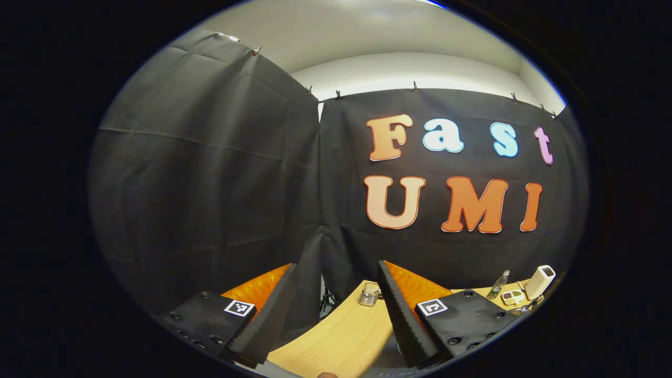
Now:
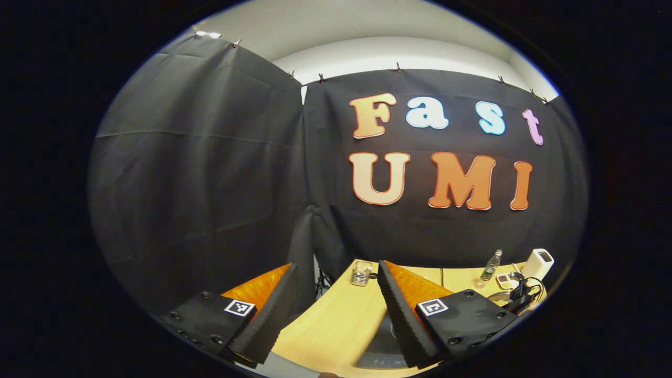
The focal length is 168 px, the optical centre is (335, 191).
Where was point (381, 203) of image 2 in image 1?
[394, 227]
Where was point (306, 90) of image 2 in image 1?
[323, 106]
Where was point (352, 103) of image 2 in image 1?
[368, 123]
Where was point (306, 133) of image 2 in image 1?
[322, 151]
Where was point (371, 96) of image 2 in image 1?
[388, 117]
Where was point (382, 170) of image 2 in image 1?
[397, 194]
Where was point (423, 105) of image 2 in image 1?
[439, 127]
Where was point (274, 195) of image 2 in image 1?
[287, 213]
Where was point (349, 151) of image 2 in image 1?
[364, 173]
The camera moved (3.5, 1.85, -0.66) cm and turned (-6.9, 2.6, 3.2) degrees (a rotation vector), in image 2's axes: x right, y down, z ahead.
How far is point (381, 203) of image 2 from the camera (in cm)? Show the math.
In image 1: (394, 227)
Lens distortion: too large to triangulate
Estimated depth ~ 90.3 cm
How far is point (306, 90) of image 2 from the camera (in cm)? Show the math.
In image 1: (323, 106)
Lens distortion: too large to triangulate
Estimated depth ~ 107.3 cm
